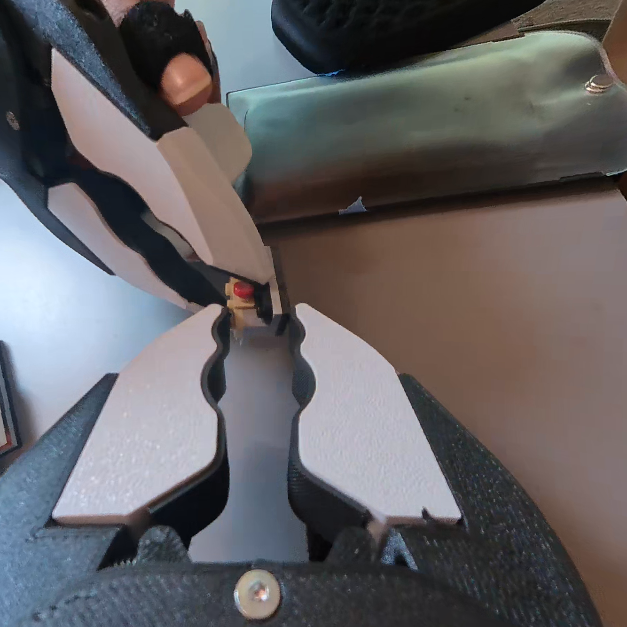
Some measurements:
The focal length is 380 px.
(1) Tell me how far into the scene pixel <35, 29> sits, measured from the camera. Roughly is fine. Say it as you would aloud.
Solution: ten centimetres
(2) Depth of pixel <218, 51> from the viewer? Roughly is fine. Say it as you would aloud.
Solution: twenty-nine centimetres
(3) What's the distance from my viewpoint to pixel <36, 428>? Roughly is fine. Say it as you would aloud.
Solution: sixteen centimetres
